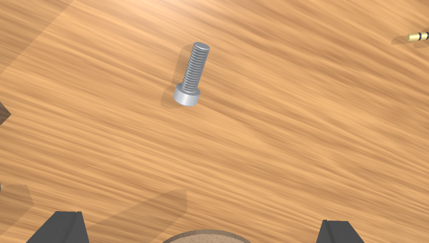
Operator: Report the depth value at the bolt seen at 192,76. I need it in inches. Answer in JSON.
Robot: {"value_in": 5.9}
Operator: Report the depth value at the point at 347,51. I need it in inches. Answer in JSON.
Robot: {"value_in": 6.2}
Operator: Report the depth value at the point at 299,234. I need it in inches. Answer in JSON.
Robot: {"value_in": 8.9}
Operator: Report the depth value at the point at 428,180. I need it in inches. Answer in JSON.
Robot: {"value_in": 8.0}
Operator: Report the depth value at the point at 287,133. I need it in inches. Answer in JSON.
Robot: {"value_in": 7.1}
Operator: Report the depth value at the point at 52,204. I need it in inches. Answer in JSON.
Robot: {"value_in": 8.1}
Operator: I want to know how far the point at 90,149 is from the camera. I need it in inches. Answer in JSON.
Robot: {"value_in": 7.2}
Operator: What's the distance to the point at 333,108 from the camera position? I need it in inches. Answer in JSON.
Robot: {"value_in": 6.8}
